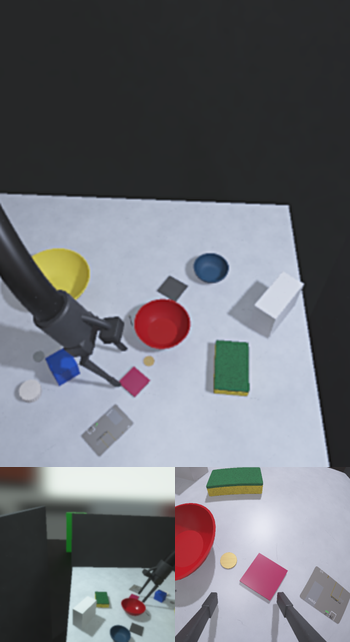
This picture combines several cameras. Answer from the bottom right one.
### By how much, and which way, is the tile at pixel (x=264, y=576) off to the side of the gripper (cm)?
It's 2.1 cm right.

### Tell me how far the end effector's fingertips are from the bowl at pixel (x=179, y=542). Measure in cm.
approx 13.6 cm

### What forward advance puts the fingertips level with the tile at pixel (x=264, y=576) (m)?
0.021 m ahead.

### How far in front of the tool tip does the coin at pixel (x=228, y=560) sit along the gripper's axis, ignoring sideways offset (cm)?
3.5 cm from the fingertips.

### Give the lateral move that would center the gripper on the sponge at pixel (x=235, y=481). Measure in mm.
Should be 22 mm left.

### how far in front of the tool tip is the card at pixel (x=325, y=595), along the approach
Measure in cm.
Around 0.9 cm to go.

